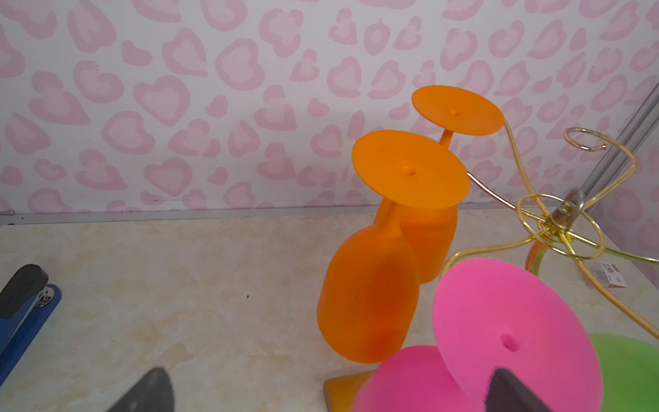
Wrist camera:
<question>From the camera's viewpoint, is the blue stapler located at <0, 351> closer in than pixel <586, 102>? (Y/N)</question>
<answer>Y.</answer>
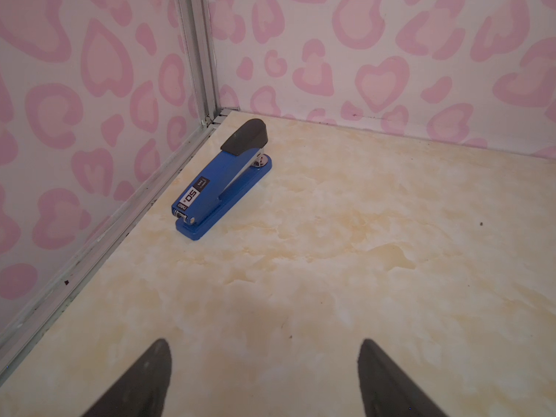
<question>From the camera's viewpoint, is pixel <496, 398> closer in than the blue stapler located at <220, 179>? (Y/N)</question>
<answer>Y.</answer>
